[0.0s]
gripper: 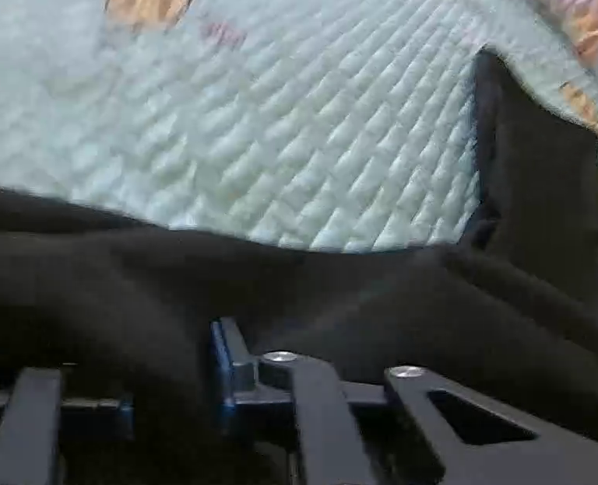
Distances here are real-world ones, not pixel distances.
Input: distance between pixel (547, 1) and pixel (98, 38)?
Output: The distance is about 79.9 cm.
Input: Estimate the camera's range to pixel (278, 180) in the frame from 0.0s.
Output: That's 32.7 cm.
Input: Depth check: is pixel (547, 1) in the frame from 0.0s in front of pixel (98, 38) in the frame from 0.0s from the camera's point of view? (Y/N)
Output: N
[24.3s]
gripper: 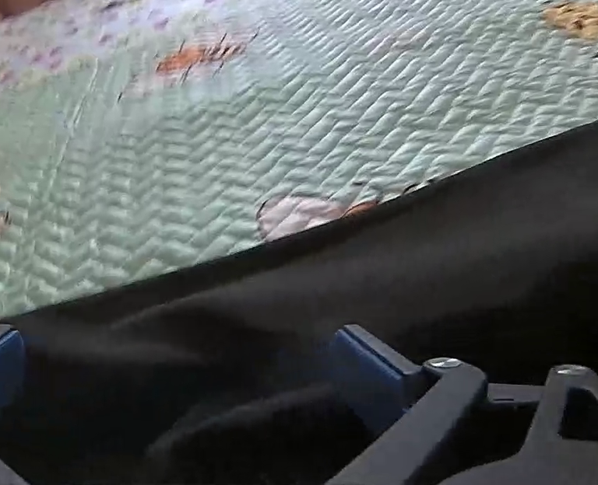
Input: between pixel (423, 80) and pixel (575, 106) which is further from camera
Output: It's pixel (423, 80).
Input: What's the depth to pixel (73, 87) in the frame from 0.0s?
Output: 29.5 cm, roughly.
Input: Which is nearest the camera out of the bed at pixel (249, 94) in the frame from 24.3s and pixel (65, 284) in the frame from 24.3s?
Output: Pixel (65, 284) in the frame from 24.3s, by the look of it.
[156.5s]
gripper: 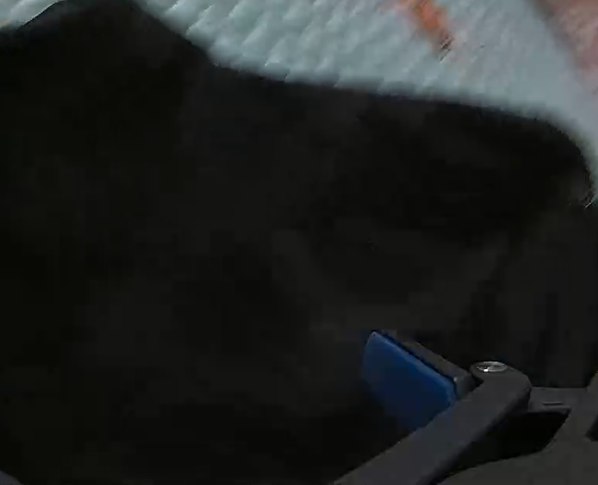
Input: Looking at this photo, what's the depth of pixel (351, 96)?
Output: Estimated at 28.9 cm.
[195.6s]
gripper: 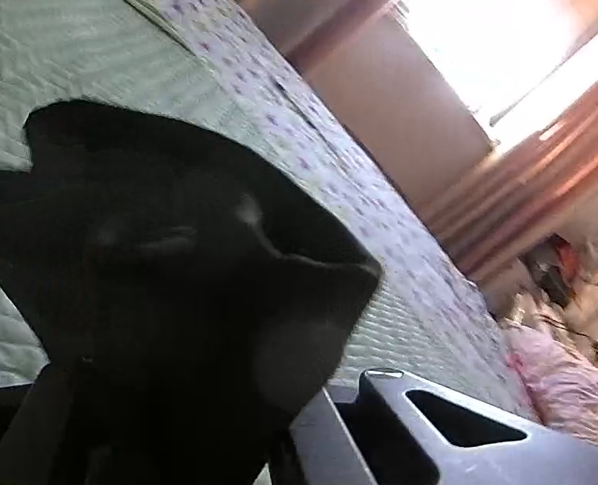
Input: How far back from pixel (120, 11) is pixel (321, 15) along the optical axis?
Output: Around 156.5 cm deeper.
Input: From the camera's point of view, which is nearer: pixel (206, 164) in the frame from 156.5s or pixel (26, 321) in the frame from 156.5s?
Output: Pixel (26, 321) in the frame from 156.5s is closest.
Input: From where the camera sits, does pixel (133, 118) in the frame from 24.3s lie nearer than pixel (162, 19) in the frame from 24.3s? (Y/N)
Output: Y
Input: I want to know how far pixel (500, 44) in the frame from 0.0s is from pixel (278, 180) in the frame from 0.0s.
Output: About 50.2 cm.
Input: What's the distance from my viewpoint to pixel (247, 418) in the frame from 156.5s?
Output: Maybe 20.0 cm.
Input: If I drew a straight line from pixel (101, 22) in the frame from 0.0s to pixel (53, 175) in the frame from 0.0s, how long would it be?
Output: Around 14.3 cm.
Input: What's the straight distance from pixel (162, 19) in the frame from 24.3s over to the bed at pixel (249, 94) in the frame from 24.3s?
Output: About 44.9 cm, straight-line.
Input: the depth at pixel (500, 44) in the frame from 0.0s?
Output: Somewhere near 68.7 cm.
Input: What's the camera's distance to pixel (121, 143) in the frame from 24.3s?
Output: About 48.1 cm.
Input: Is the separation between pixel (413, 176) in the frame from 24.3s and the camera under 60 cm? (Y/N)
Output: Y
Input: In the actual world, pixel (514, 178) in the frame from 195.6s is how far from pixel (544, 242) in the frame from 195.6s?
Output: About 34.7 cm, straight-line.
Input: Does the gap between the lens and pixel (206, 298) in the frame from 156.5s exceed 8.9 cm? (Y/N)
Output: Y
